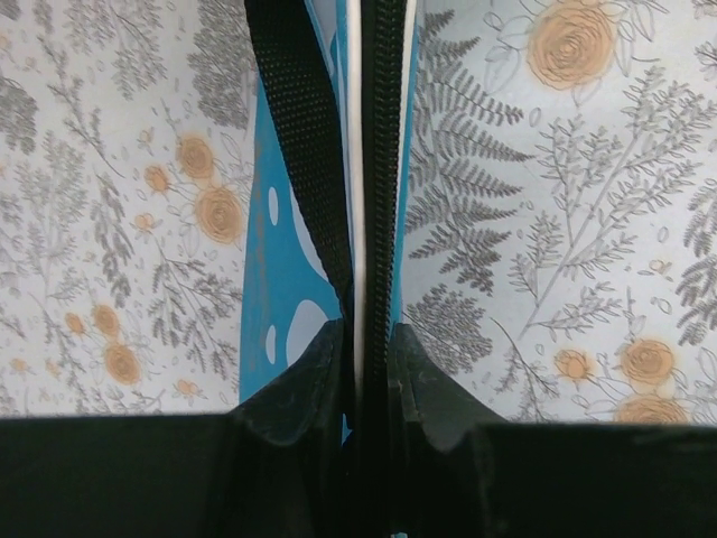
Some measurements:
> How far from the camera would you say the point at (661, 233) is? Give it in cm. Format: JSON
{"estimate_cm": 24.1}
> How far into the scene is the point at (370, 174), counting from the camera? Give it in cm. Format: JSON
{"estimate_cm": 10.0}
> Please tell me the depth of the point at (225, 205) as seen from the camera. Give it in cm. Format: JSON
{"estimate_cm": 33.5}
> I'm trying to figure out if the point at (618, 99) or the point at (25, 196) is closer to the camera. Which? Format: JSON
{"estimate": "point at (618, 99)"}
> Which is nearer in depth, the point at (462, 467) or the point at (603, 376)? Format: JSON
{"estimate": "point at (462, 467)"}
